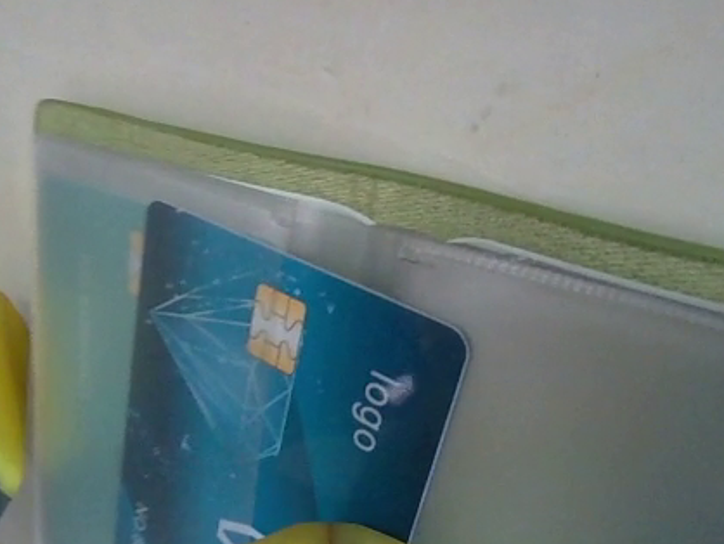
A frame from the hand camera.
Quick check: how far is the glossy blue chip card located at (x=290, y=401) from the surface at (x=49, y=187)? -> About 6.9 centimeters.
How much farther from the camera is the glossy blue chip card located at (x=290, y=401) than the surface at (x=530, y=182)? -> About 2.1 centimeters.
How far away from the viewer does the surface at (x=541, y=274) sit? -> About 8.4 centimeters.
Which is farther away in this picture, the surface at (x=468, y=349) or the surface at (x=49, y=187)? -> The surface at (x=49, y=187).
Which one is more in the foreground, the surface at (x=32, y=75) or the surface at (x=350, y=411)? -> The surface at (x=350, y=411).
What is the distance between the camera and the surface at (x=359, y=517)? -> About 10.2 centimeters.
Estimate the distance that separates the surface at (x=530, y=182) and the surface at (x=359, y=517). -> About 5.5 centimeters.
